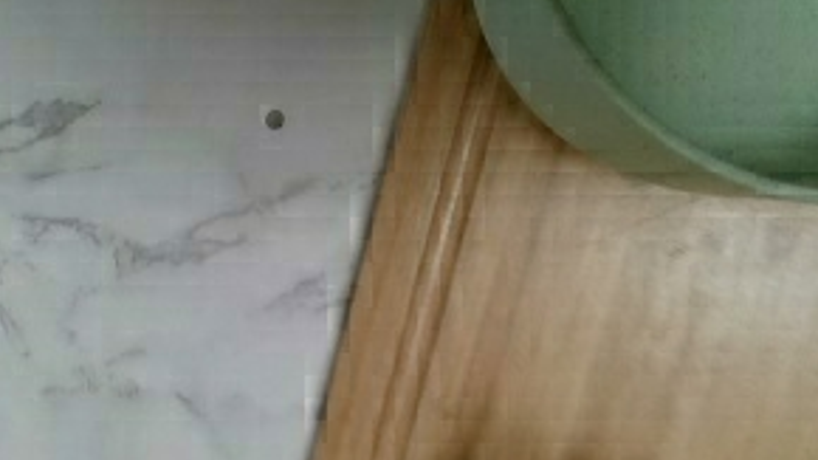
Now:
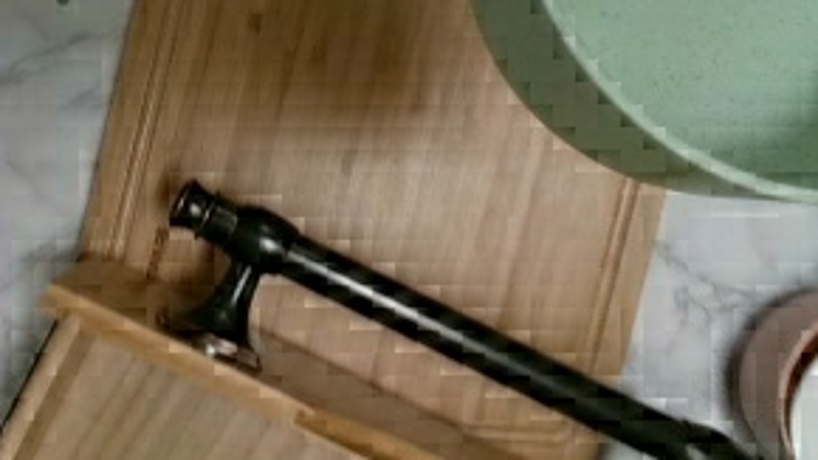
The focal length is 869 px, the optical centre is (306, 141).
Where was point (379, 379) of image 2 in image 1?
out of view
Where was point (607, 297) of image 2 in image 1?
out of view
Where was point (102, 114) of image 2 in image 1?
[334, 320]
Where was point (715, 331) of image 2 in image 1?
out of view
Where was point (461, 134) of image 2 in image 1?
out of view
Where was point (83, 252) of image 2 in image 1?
out of view
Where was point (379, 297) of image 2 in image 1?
out of view
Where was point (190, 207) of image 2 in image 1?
out of view
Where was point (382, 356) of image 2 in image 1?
out of view
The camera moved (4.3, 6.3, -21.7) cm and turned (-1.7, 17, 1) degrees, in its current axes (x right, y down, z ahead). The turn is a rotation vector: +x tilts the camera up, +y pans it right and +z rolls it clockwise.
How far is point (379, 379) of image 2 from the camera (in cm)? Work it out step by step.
In image 1: out of view, so can't triangulate
Depth ≈ 46.6 cm
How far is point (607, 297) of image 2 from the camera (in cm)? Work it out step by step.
In image 1: out of view, so can't triangulate
Depth ≈ 46.9 cm
